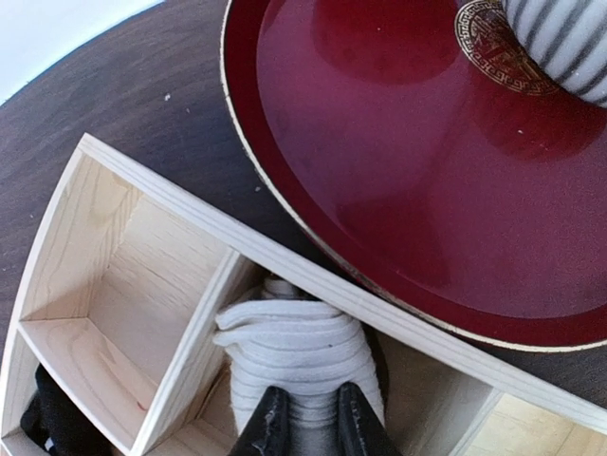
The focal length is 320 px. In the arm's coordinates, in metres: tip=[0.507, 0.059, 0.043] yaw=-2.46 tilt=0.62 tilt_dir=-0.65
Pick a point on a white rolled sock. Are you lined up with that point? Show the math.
White rolled sock: pixel (299, 342)
Going straight down, the gripper lands at: (313, 398)
Error right in the image ≈ 0.000 m
Error up in the image ≈ 0.022 m
Image right, in the arm's axes = (cos(yaw), sin(yaw)) = (cos(-2.46), sin(-2.46)) = (-0.777, -0.630)
Image up, in the arm's axes = (-sin(yaw), cos(yaw)) = (0.630, -0.777)
Move = error right × image right + error up × image up = 0.000 × (-0.777, -0.630) + 0.022 × (0.630, -0.777) = (0.014, -0.017) m
New position = tip + move = (0.507, 0.059) + (0.014, -0.017) = (0.521, 0.042) m
Length of the move = √(0.014² + (-0.017)²) = 0.022 m
Lined up (within 0.02 m)? 0.022 ≥ 0.02, so no
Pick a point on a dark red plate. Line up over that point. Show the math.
Dark red plate: pixel (427, 171)
Going straight down, the gripper lands at: (313, 398)
Error right in the image ≈ 0.045 m
Error up in the image ≈ 0.083 m
Image right, in the arm's axes = (cos(yaw), sin(yaw)) = (cos(-2.46), sin(-2.46)) = (-0.777, -0.630)
Image up, in the arm's axes = (-sin(yaw), cos(yaw)) = (0.630, -0.777)
Move = error right × image right + error up × image up = 0.045 × (-0.777, -0.630) + 0.083 × (0.630, -0.777) = (0.017, -0.093) m
New position = tip + move = (0.507, 0.059) + (0.017, -0.093) = (0.524, -0.034) m
Length of the move = √(0.017² + (-0.093)²) = 0.095 m
Lined up before moving (within 0.02 m)? 0.095 ≥ 0.02, so no
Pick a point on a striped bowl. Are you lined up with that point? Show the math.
Striped bowl: pixel (560, 38)
Going straight down, the gripper lands at: (313, 398)
Error right in the image ≈ 0.106 m
Error up in the image ≈ 0.126 m
Image right, in the arm's axes = (cos(yaw), sin(yaw)) = (cos(-2.46), sin(-2.46)) = (-0.777, -0.630)
Image up, in the arm's axes = (-sin(yaw), cos(yaw)) = (0.630, -0.777)
Move = error right × image right + error up × image up = 0.106 × (-0.777, -0.630) + 0.126 × (0.630, -0.777) = (-0.003, -0.165) m
New position = tip + move = (0.507, 0.059) + (-0.003, -0.165) = (0.504, -0.106) m
Length of the move = √((-0.003)² + (-0.165)²) = 0.165 m
Lined up (within 0.02 m)? 0.165 ≥ 0.02, so no
